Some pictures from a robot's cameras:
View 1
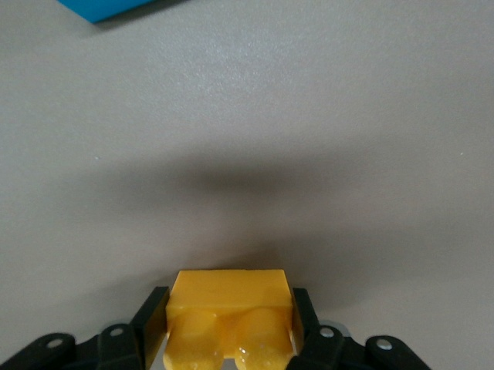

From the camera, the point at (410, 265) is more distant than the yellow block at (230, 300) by 36 millimeters.
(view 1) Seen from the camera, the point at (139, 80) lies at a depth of 150 millimeters.
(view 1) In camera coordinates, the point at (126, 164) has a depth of 159 millimeters.
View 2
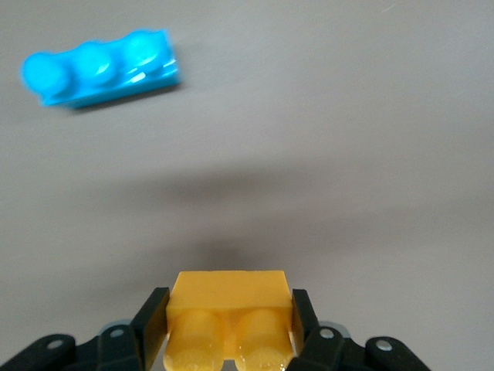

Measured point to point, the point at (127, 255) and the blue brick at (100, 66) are 161 millimeters apart.
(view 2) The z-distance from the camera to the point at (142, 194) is 262 millimeters.
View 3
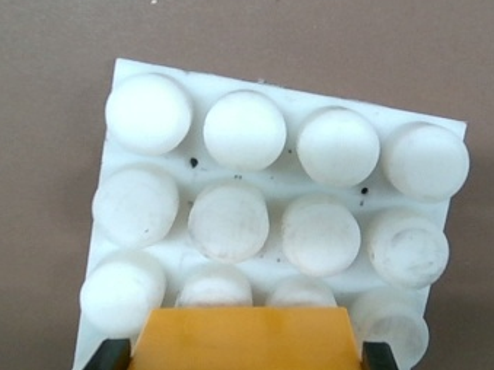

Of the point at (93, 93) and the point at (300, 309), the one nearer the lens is the point at (300, 309).
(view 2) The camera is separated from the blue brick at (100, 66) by 192 millimeters.
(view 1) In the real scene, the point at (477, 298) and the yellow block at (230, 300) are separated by 161 millimeters, point to point.
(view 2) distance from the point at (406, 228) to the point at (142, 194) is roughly 258 millimeters
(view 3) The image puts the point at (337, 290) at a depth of 201 millimeters.
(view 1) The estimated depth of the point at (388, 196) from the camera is 171 millimeters.
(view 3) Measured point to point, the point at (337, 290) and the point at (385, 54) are 87 millimeters apart.
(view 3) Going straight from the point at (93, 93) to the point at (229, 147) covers 56 millimeters.
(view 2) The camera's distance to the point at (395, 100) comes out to 272 millimeters.
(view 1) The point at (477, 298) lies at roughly 189 millimeters from the camera.
